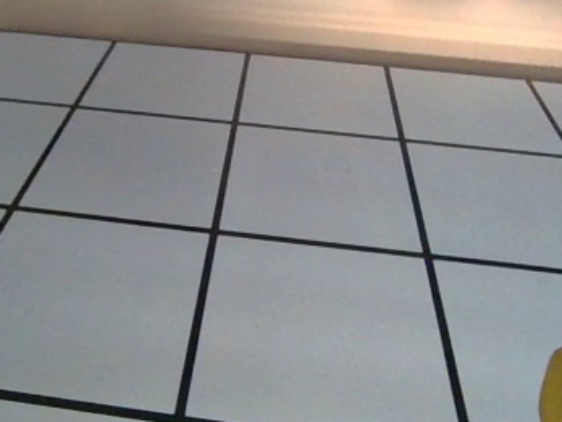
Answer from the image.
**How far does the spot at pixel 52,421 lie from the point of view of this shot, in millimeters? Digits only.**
220

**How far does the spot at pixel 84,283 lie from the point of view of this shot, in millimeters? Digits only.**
270

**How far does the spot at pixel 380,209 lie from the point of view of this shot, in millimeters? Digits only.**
333

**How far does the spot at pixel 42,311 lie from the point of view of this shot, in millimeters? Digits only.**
255

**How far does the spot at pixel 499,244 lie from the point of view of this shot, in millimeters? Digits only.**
321

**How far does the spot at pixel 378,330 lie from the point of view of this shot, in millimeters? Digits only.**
270

